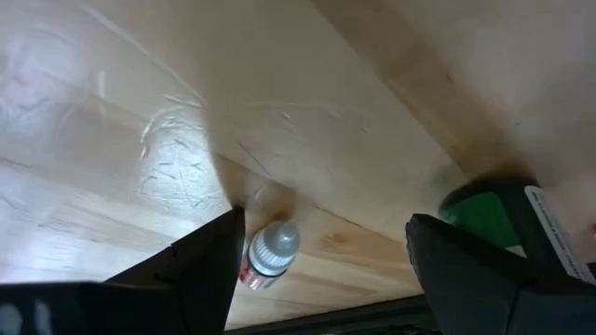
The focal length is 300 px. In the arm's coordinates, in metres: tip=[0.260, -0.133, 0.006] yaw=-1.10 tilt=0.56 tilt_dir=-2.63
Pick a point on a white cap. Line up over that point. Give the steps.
White cap: pixel (268, 253)
Where the gripper would land: (327, 212)
Error right in the picture ≈ -0.022 m
Error up in the picture ≈ -0.006 m
Picture right, in the arm's axes = (cos(yaw), sin(yaw)) = (cos(-1.10), sin(-1.10)) = (0.454, -0.891)
Picture up, in the arm's axes = (-sin(yaw), cos(yaw)) = (0.891, 0.454)
Move = error right × picture right + error up × picture up = -0.022 × (0.454, -0.891) + (-0.006) × (0.891, 0.454) = (-0.015, 0.017) m
New position = tip + move = (0.260, -0.133) + (-0.015, 0.017) = (0.245, -0.116) m
Length of the move = √((-0.015)² + 0.017²) = 0.023 m
Lined up already (within 0.02 m)? 0.023 ≥ 0.02, so no
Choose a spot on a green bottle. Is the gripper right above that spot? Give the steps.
Green bottle: pixel (504, 223)
Where the gripper would land: (327, 212)
Error right in the picture ≈ 0.056 m
Error up in the picture ≈ 0.010 m, after correcting for the viewing angle (in raw pixels, the point is below the landing spot)
Picture right, in the arm's axes = (cos(yaw), sin(yaw)) = (cos(-1.10), sin(-1.10)) = (0.454, -0.891)
Picture up, in the arm's axes = (-sin(yaw), cos(yaw)) = (0.891, 0.454)
Move = error right × picture right + error up × picture up = 0.056 × (0.454, -0.891) + 0.010 × (0.891, 0.454) = (0.034, -0.045) m
New position = tip + move = (0.260, -0.133) + (0.034, -0.045) = (0.294, -0.178) m
Length of the move = √(0.034² + (-0.045)²) = 0.056 m
Lined up (within 0.02 m)? 0.056 ≥ 0.02, so no
